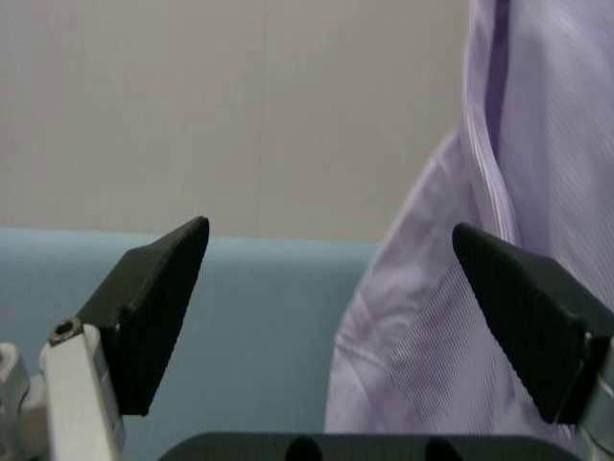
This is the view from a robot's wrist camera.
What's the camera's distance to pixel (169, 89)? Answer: 60 centimeters.
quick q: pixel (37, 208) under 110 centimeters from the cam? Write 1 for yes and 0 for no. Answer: 1
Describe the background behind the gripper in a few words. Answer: Plain beige area above a light blue one
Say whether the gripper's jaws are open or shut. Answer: The gripper's jaws are open, with a wide gap between them.
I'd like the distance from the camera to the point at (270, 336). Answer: 59 centimeters.
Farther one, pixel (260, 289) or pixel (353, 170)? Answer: Pixel (353, 170).
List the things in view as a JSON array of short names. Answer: ["lavender fabric", "light blue surface", "beige surface", "black and white gripper"]
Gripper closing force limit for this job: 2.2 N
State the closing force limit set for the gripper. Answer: 2.2 N
